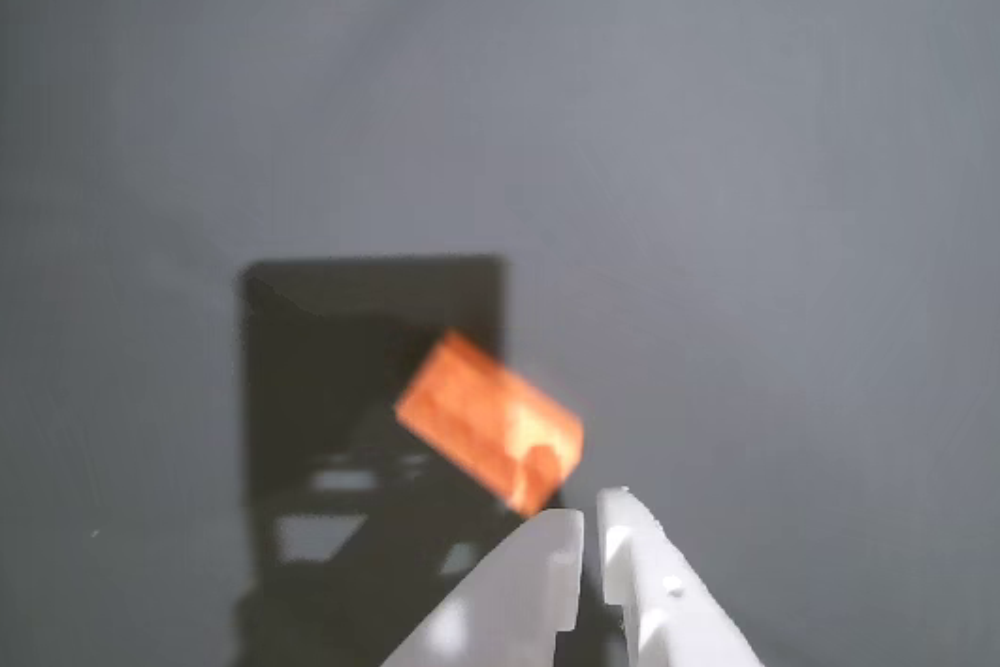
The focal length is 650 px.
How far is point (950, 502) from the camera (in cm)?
12.4
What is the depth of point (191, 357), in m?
0.140
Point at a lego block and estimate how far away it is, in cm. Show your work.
Position in the image: (492, 422)
Opposite edges: (418, 371), (566, 478)
Size in the image = sqrt((566 - 418)^2 + (478 - 371)^2) = 183 px
Real size ≈ 3.7 cm
Distance from the camera = focal length * real size / size in the image = 650 * 3.7 / 183 = 13.1 cm
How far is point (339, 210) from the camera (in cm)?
13.4
